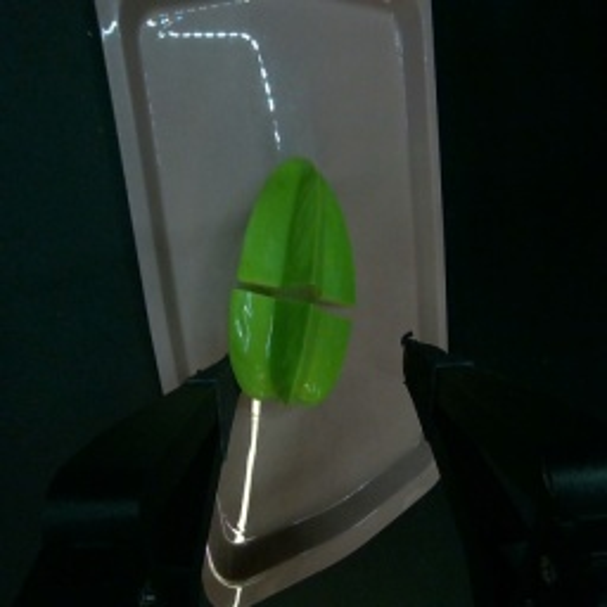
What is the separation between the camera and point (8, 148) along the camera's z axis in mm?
122

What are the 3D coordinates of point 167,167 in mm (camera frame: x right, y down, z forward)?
(-52, -40, 140)

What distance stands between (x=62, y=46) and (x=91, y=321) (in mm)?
71

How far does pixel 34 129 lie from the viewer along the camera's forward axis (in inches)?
4.88

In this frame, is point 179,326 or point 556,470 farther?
point 179,326

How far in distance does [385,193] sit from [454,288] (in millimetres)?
61

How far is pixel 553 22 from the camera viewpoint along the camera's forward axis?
21.2 cm

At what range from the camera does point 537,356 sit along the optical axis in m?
0.24

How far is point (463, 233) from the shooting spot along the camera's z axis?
0.20 m

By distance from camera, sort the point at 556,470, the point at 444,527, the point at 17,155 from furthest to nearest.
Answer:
1. the point at 444,527
2. the point at 17,155
3. the point at 556,470

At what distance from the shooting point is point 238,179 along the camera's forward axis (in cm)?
15.1

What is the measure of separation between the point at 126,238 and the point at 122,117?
32mm

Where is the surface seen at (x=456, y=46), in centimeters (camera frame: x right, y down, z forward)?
(7.7, -9.9, 18.7)

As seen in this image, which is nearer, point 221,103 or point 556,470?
point 556,470

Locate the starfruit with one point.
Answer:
(295, 280)

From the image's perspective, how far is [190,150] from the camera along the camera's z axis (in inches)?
5.62

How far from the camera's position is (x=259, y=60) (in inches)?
5.85

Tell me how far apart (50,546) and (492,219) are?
0.22 metres
